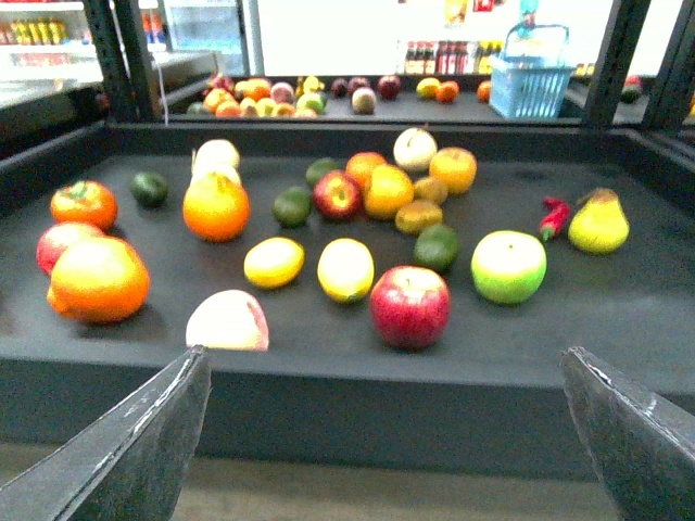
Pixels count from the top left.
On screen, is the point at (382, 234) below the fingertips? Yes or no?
No.
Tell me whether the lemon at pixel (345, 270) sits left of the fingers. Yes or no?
yes
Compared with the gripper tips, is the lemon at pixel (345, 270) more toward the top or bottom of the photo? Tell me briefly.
The lemon at pixel (345, 270) is closer to the top edge than the gripper tips.
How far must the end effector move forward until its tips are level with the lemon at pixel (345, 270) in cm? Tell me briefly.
Approximately 35.8 centimetres.
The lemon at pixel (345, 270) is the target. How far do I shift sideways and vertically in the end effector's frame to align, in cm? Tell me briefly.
Move the gripper 1.1 centimetres left and 18.7 centimetres down.
